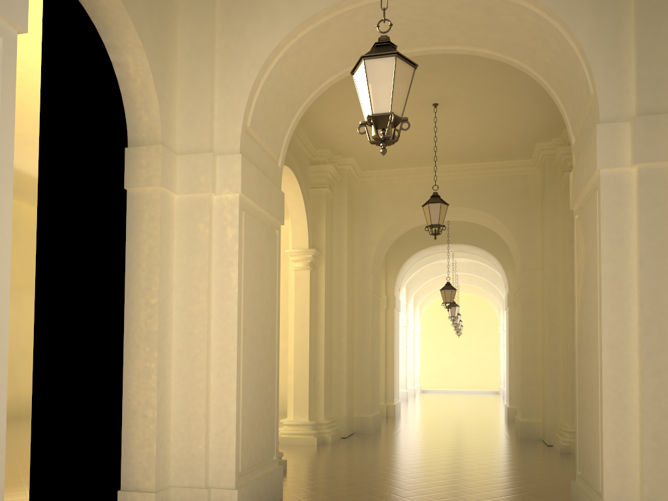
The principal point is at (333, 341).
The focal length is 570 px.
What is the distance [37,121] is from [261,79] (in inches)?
306

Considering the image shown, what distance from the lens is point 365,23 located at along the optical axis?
643 cm

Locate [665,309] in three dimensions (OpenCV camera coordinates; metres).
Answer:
(2.93, -0.28, 5.06)

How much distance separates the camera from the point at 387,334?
18.8 meters

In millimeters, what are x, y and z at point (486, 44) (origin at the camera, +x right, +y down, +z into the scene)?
(1792, -3486, 6691)

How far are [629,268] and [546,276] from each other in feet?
24.8

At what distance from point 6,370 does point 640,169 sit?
207 inches

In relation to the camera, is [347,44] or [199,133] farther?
[347,44]

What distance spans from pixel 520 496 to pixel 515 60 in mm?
5474

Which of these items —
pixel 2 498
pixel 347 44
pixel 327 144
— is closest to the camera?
pixel 2 498

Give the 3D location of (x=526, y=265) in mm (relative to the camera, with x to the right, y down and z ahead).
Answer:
(4566, -1802, 13578)

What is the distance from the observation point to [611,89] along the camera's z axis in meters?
5.33

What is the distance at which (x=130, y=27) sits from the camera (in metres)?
5.48

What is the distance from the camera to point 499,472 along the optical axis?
365 inches

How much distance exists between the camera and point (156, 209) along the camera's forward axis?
5932mm

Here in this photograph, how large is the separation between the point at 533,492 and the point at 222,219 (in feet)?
17.9

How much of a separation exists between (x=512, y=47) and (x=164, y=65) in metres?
3.88

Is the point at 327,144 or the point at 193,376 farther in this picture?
the point at 327,144

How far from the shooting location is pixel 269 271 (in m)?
7.07

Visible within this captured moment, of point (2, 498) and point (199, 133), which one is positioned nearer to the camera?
point (2, 498)

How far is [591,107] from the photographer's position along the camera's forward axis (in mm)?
5619

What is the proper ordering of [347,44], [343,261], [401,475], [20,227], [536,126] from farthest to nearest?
[20,227] → [343,261] → [536,126] → [401,475] → [347,44]

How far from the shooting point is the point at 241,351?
20.5 ft
